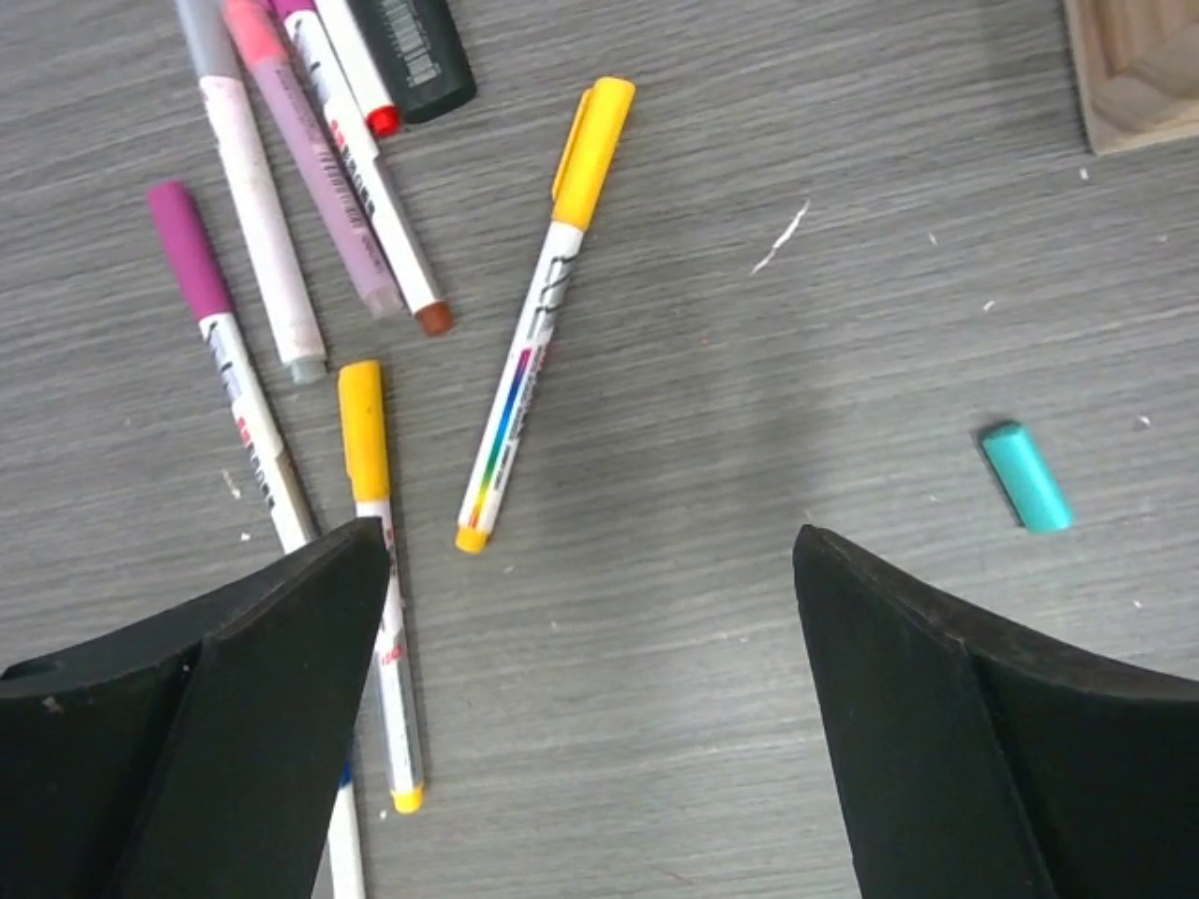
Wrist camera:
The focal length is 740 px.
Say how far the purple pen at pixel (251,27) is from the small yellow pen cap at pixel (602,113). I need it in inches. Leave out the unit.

4.2

